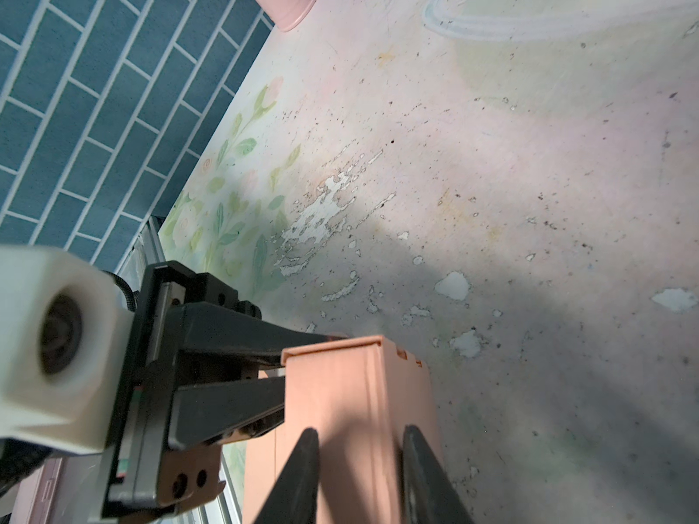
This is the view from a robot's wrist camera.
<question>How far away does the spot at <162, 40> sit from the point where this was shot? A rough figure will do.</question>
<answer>The depth is 472 mm.</answer>
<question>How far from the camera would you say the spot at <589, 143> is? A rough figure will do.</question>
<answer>169 mm.</answer>
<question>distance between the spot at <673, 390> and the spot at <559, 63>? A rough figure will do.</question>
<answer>Around 186 mm.</answer>
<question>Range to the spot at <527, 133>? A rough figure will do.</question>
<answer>193 mm, roughly.</answer>
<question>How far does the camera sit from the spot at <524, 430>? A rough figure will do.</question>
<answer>Around 148 mm.</answer>
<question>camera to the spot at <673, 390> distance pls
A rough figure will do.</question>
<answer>About 121 mm.</answer>
